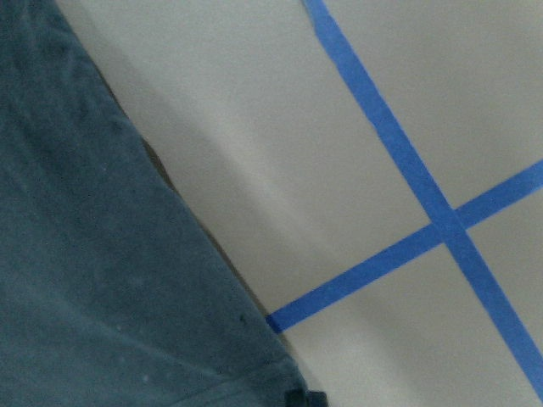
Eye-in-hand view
**Question:** Checking: how far is the spot at pixel (271, 376) from my camera right now? Roughly is fine.
**Answer:** 17cm

**Question:** Checking: how far is the spot at pixel (420, 59) from my camera right now? Roughly is fine.
**Answer:** 17cm

**Question:** Checking: how far is the spot at pixel (309, 199) from my camera right now? Roughly is fine.
**Answer:** 18cm

**Question:** Checking: how far is the spot at pixel (529, 315) from my camera right now? Roughly is fine.
**Answer:** 17cm

**Question:** Checking: how far is the spot at pixel (140, 33) from my camera right now? Roughly is fine.
**Answer:** 19cm

**Question:** Checking: how far is the spot at pixel (131, 209) from my camera right now? Roughly is fine.
**Answer:** 18cm

**Question:** Could you estimate how far the spot at pixel (34, 123) is from the camera? Roughly is fine.
**Answer:** 19cm

**Question:** Let me check the distance from the spot at pixel (271, 376) to the spot at pixel (309, 199). Roughly is fine.
**Answer:** 8cm

